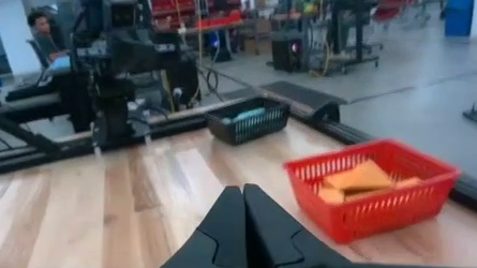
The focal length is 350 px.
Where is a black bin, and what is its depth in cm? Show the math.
Pixel: (237, 131)
Edges: (211, 132), (288, 106)
Span in the image = √((288 − 211)² + (132 − 106)²) = 81 px
Physical span ≈ 16.6 cm
Depth = focal length × physical span ÷ span in the image = 350 × 16.6 ÷ 81 = 71.7 cm
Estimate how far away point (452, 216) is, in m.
0.383
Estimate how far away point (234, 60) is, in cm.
471.0
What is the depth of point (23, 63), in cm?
360.4
